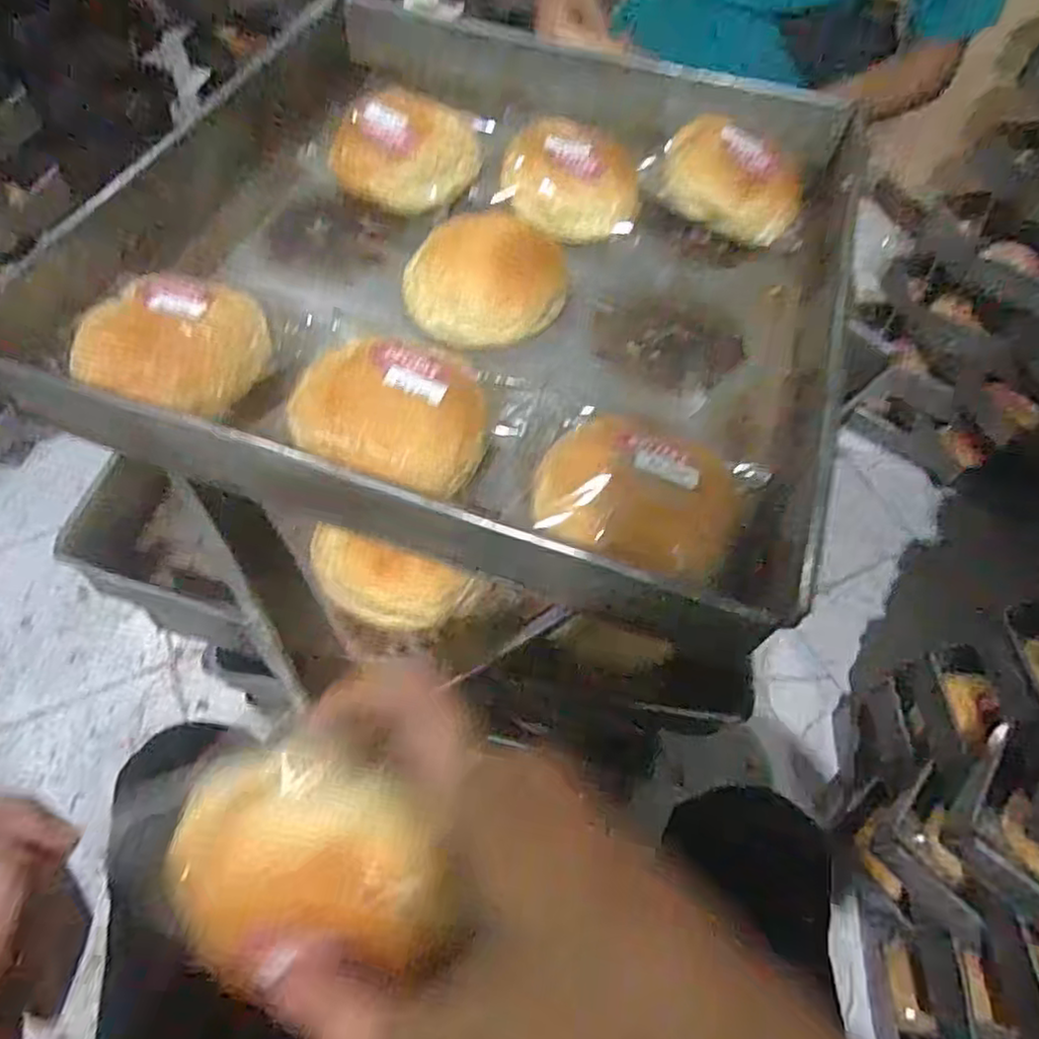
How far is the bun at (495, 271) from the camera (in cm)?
42.3
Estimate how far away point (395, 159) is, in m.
0.439
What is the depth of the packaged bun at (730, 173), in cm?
46.8
